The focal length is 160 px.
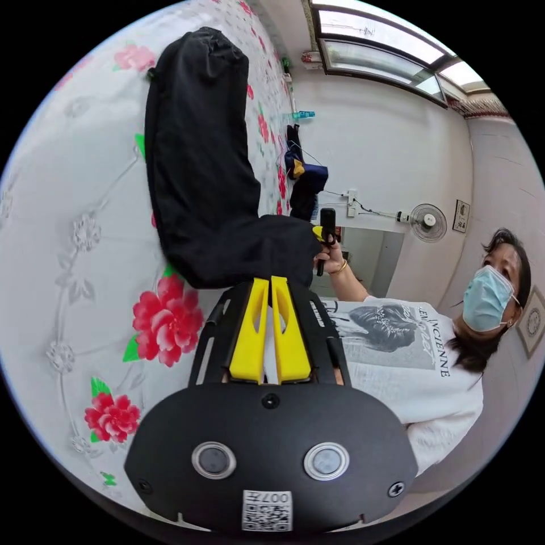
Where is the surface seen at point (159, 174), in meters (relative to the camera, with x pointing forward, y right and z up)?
(0.129, -0.130, 0.118)

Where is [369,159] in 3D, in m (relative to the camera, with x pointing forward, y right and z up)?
(1.049, 0.865, 1.079)

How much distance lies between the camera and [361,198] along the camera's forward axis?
4.166ft

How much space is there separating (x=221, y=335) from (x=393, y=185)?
5.836 feet

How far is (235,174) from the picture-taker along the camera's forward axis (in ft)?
0.902

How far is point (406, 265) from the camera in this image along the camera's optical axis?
1.453m

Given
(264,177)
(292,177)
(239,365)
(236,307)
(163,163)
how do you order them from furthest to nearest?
(292,177) > (264,177) > (163,163) > (236,307) > (239,365)

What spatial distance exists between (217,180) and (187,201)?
0.085 metres

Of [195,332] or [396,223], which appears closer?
[195,332]

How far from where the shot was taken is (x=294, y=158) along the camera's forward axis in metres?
0.778

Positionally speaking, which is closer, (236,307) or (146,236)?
(236,307)

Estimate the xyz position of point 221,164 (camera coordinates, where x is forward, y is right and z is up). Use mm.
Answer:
(229, -93, 198)

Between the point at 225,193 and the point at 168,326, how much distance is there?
0.235 m

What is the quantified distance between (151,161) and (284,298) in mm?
200

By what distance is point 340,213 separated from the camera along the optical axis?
4.602 ft

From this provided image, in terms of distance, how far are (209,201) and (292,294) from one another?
0.208m

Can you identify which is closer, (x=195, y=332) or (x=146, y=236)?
(x=146, y=236)

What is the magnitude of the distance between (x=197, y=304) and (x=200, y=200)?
0.158 m

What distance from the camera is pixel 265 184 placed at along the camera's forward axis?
497 mm

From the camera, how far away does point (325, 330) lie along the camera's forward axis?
0.080m

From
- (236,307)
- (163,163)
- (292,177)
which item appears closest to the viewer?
(236,307)

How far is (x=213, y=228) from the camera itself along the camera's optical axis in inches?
9.43

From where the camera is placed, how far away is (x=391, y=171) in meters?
1.031
